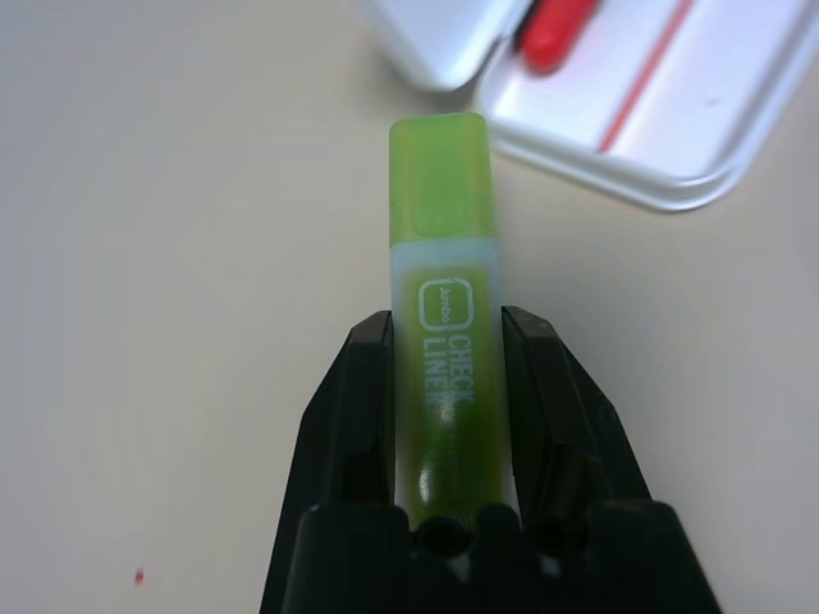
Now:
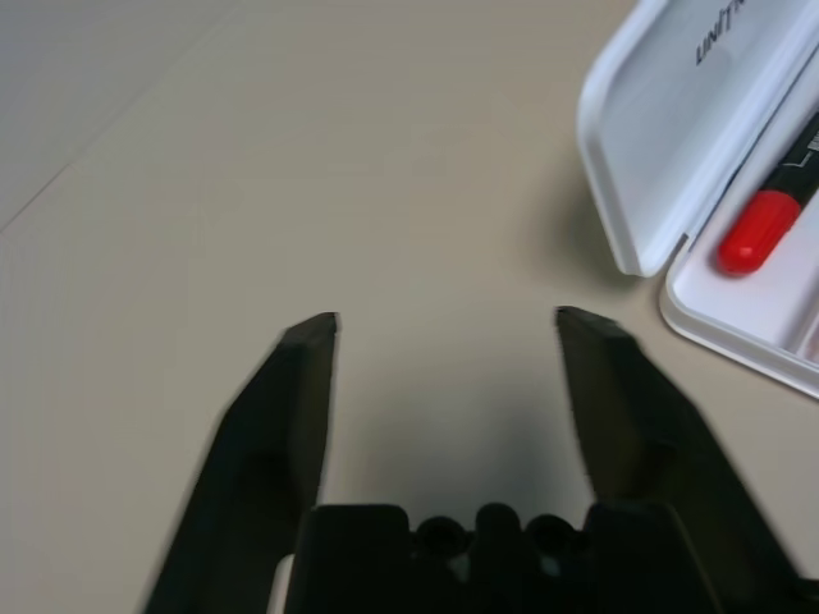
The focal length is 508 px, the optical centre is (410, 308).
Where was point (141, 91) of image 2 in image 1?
out of view
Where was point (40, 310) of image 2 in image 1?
out of view
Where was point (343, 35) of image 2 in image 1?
out of view
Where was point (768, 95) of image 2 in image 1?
out of view
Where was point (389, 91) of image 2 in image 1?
out of view
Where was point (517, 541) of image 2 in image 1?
on the gripper
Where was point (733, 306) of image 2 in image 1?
[545, 107]
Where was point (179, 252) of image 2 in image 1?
[55, 145]
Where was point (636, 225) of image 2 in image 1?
[397, 25]
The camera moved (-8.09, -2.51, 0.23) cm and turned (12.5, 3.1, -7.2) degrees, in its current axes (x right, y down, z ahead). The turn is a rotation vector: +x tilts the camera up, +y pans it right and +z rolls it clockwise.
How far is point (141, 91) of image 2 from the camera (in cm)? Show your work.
In image 1: out of view, so can't triangulate
Estimated depth ≈ 40.3 cm
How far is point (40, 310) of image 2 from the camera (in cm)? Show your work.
In image 1: out of view, so can't triangulate
Estimated depth ≈ 31.3 cm
